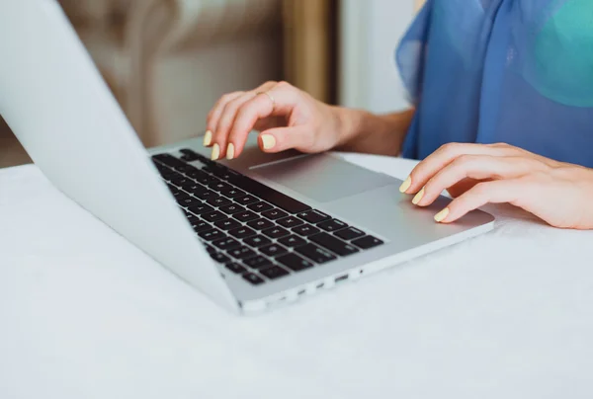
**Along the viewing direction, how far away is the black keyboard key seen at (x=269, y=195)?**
939 mm

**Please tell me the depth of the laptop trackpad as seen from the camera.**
995 mm

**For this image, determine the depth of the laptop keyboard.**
875 mm

